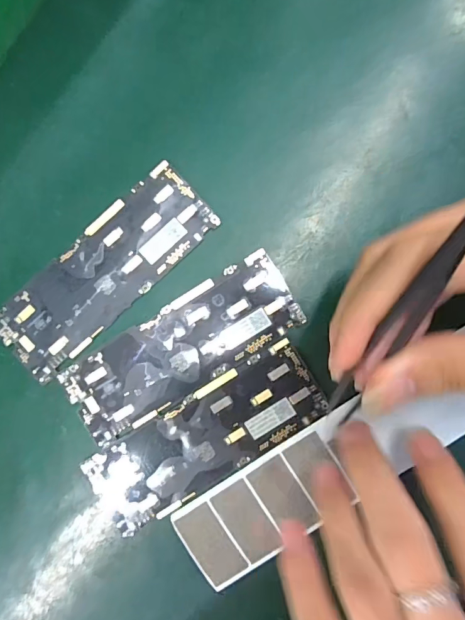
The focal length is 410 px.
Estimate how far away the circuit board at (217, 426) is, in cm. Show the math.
Endpoints: (98, 497), (305, 364)
True span ≈ 12.5 cm
Span in pixels = √((305 - 98)² + (497 - 364)²) = 246 px
Distance = focal length · true span / span in pixels = 410 · 12.5 / 246 = 20.8 cm
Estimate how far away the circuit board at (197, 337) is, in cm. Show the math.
Endpoints: (80, 417), (287, 286)
True span ≈ 12.5 cm
Span in pixels = √((287 - 80)² + (417 - 286)²) = 245 px
Distance = focal length · true span / span in pixels = 410 · 12.5 / 245 = 20.9 cm
